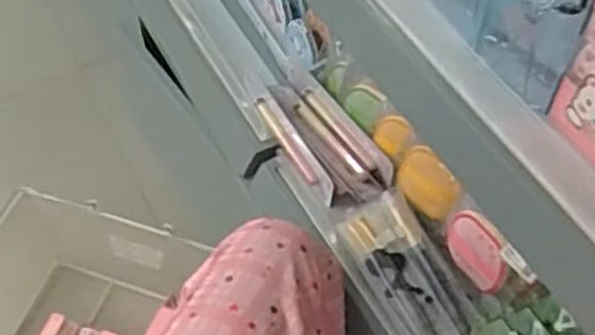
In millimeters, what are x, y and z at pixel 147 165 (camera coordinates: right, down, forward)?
(-252, -4, 1308)

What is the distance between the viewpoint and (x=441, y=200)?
0.745 m

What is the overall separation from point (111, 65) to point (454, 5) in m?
0.922

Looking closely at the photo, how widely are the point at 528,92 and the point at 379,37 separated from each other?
0.518 ft

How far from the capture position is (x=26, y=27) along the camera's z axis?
5.358 ft

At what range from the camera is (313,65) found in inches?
34.31

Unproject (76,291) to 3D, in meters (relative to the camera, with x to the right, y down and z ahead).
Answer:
(-0.345, 0.194, 1.210)

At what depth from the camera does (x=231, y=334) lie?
609 mm

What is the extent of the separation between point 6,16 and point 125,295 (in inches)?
31.36

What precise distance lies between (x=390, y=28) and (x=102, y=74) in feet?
2.871

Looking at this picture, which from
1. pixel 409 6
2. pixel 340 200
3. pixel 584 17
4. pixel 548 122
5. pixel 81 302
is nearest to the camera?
pixel 584 17

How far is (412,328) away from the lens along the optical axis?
72.0 cm

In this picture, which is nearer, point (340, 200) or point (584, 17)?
point (584, 17)

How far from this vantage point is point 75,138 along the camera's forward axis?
1.414 metres

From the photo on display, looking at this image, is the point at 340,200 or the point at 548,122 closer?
the point at 548,122

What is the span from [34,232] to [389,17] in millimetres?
705

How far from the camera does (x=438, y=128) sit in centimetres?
69.1

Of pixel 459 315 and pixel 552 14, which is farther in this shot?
pixel 459 315

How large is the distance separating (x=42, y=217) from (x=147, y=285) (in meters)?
0.184

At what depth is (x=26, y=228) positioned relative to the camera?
1128 mm

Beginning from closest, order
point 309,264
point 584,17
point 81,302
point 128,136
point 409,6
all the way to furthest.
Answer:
point 584,17 → point 409,6 → point 309,264 → point 81,302 → point 128,136

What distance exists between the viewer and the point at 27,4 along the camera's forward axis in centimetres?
166.2

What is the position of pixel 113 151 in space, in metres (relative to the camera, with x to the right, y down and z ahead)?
(-0.323, -0.028, 1.362)
